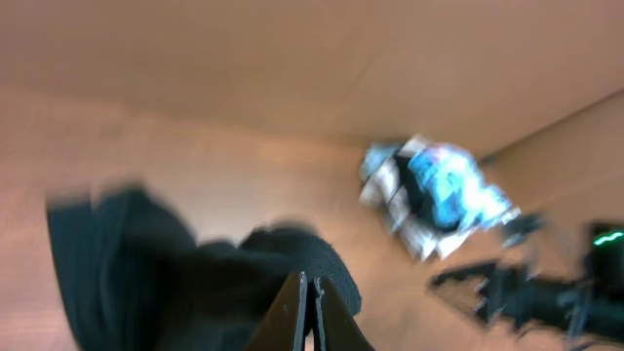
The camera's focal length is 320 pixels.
> What's the difference between how far the spot at <579, 123> is and how far the spot at <82, 311> is from the camera in centimetres? Answer in a sentence.
Along the optical axis, the spot at <579, 123> is offset behind the spot at <82, 311> by 44.0 centimetres.
